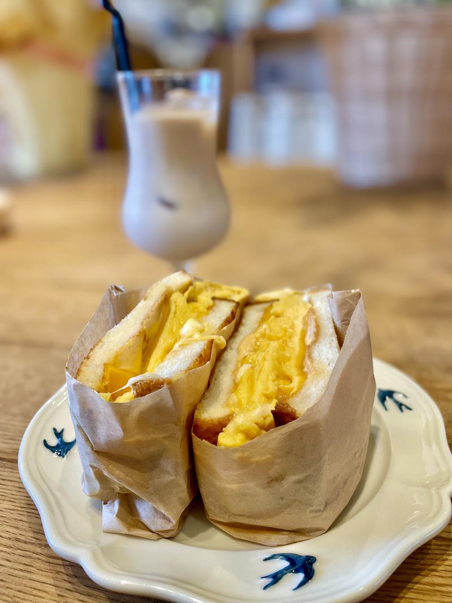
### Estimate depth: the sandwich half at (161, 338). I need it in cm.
~39.4 centimetres

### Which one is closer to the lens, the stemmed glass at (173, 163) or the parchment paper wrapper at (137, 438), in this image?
the parchment paper wrapper

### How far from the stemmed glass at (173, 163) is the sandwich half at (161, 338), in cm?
~20.2 centimetres

